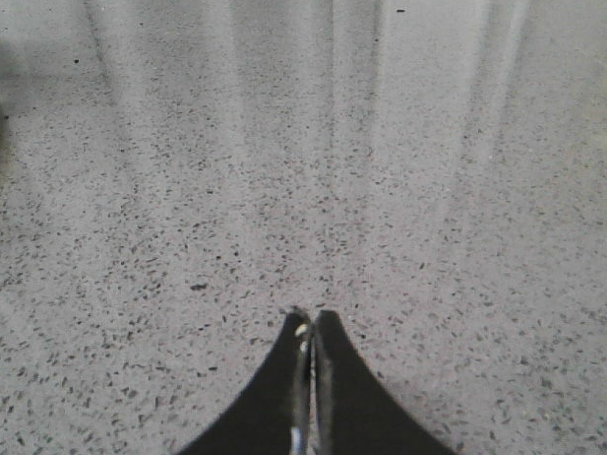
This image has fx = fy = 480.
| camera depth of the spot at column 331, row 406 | 8 cm. |
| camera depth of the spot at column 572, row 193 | 23 cm. |
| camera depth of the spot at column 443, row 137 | 28 cm. |
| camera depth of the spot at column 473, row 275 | 19 cm. |
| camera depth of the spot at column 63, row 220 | 22 cm. |
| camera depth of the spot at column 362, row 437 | 7 cm. |
